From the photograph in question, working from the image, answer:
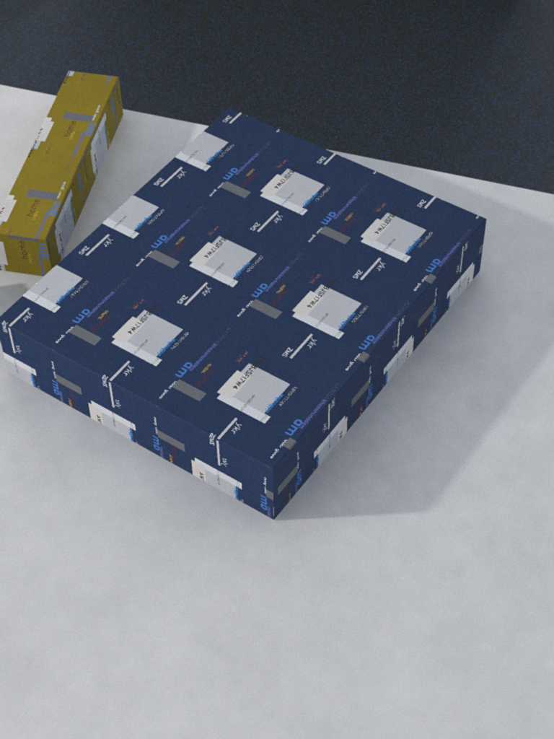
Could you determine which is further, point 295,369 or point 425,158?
point 425,158

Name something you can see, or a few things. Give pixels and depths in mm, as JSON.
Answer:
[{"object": "box", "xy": [244, 306], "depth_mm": 965}]

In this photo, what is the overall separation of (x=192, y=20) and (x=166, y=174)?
168.0 centimetres

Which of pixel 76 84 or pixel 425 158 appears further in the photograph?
pixel 425 158

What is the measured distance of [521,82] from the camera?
252.3 cm

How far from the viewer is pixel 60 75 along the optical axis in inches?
100.53

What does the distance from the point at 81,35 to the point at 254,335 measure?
1815 millimetres

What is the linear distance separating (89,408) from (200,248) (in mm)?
138

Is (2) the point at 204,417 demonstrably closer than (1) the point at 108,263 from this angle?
Yes

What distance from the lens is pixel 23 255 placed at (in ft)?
3.44

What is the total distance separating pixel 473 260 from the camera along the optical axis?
3.398 ft

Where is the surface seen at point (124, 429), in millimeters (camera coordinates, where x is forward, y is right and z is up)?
(955, -101, -40)

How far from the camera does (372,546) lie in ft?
2.96

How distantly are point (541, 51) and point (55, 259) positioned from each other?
5.647 feet

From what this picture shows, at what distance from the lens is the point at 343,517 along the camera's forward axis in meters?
0.92

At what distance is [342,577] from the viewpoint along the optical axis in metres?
0.89

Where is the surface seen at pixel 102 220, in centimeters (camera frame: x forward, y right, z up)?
(110.1, -13.4, 11.4)

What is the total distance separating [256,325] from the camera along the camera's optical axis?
0.95m
